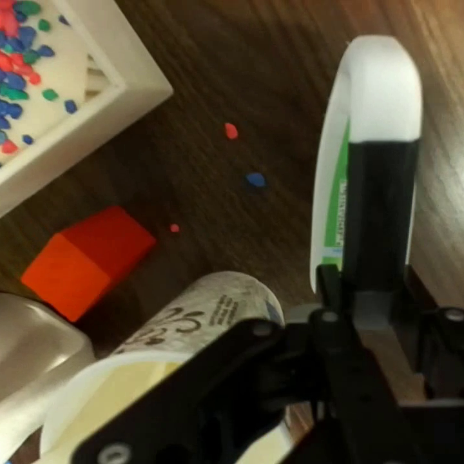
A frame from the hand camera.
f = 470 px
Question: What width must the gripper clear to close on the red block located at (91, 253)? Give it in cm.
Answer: 3.1

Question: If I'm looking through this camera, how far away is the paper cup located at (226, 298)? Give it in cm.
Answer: 21.0

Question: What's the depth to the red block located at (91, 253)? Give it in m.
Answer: 0.199

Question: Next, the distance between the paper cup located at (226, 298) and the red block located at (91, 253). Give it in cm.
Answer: 6.0

